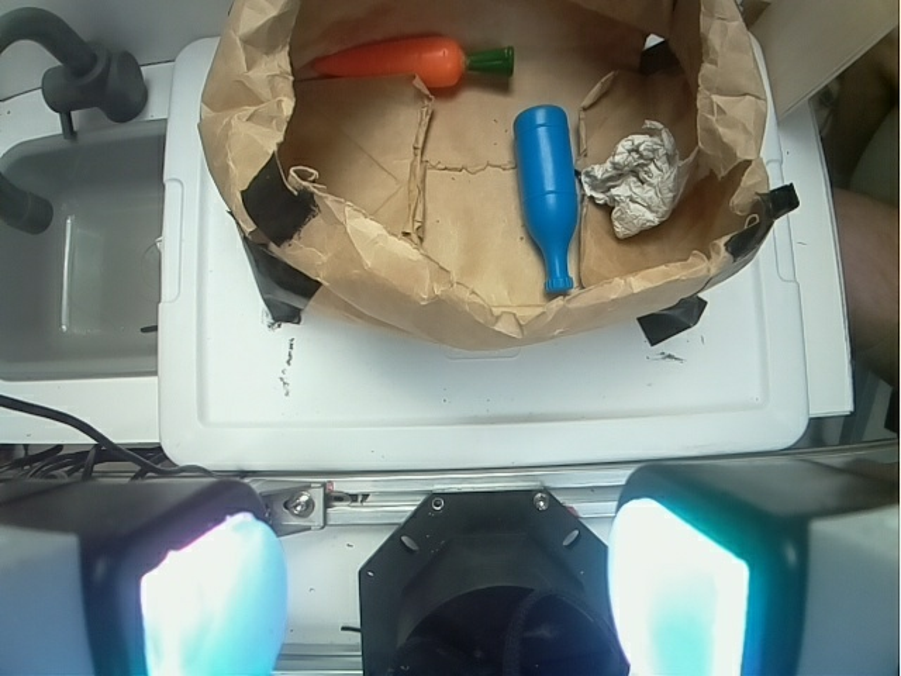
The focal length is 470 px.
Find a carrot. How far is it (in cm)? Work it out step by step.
Position in the image: (437, 59)
Opposite edges: (313, 62), (511, 62)
Size in pixels = 511 − 313 = 198 px
Actual size ≈ 12.5 cm
Depth = focal length × actual size ÷ size in pixels = 470 × 12.5 ÷ 198 = 29.7 cm
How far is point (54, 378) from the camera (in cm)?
30.3
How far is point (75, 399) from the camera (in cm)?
30.0
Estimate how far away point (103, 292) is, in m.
0.311
